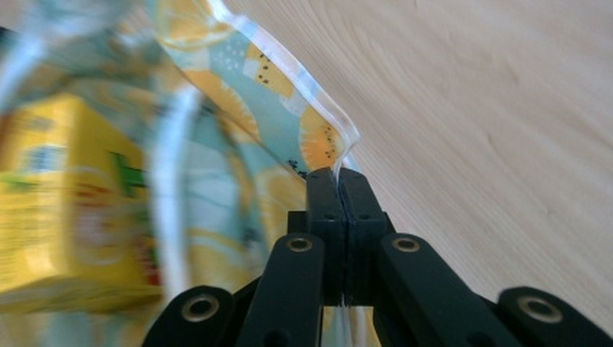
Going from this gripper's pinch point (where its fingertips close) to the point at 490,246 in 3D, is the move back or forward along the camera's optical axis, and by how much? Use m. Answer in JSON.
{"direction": "forward", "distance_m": 0.068}

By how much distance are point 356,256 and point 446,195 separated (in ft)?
0.448

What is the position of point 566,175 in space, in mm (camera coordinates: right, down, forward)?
(161, 2, 193)

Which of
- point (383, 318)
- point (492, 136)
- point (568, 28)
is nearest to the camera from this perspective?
point (383, 318)

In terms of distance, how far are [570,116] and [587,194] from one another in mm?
56

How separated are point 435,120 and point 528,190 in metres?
0.071

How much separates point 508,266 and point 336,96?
0.500 ft

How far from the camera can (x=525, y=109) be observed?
214 millimetres

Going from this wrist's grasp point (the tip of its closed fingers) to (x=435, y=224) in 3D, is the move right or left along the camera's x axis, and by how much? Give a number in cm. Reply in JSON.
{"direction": "right", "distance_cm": 6.9}

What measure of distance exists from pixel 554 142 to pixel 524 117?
0.024 metres

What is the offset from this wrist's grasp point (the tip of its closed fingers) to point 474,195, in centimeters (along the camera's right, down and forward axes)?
(9.5, 0.7, 8.1)

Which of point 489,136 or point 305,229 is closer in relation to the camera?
point 305,229

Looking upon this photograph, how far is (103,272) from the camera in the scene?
0.103 m

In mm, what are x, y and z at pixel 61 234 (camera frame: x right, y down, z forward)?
(-70, 18, 90)

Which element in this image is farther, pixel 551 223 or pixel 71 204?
pixel 551 223

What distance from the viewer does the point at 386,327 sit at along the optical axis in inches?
2.69

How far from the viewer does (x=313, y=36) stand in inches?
10.08

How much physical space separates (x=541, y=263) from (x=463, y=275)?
44mm

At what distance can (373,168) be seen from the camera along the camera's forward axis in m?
0.206

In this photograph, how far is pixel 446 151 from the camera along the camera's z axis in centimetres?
20.6

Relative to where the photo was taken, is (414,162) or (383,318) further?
(414,162)

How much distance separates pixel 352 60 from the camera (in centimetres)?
24.3

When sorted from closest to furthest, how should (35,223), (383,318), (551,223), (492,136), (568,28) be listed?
(383,318)
(35,223)
(551,223)
(492,136)
(568,28)

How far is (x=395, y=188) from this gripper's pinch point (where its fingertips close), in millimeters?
99

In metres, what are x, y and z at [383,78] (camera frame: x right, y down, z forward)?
(0.058, -0.070, 0.233)

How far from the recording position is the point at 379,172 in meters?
0.204

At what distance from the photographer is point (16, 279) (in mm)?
85
